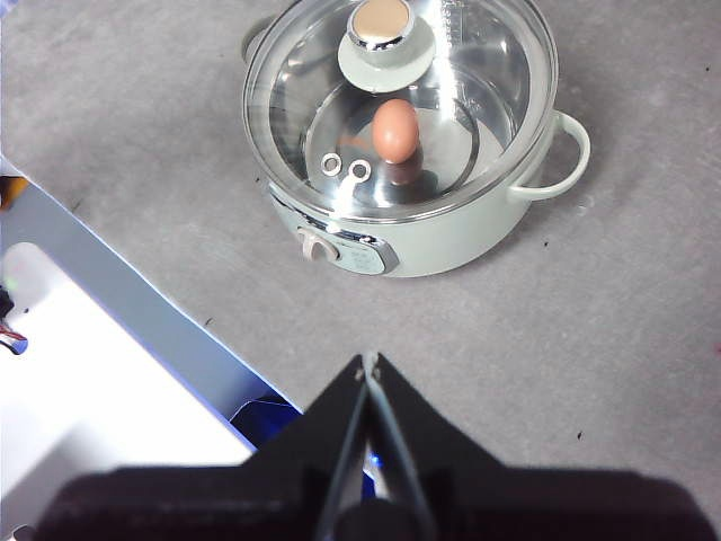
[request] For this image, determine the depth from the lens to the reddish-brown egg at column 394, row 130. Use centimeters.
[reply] 37.0 centimeters
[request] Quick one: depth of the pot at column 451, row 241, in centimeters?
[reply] 39.0 centimeters
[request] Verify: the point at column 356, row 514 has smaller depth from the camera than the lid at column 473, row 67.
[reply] yes
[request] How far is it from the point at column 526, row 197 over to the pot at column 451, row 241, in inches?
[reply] 2.5 inches
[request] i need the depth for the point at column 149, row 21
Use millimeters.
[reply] 654 millimeters
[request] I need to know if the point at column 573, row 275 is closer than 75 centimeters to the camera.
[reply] yes
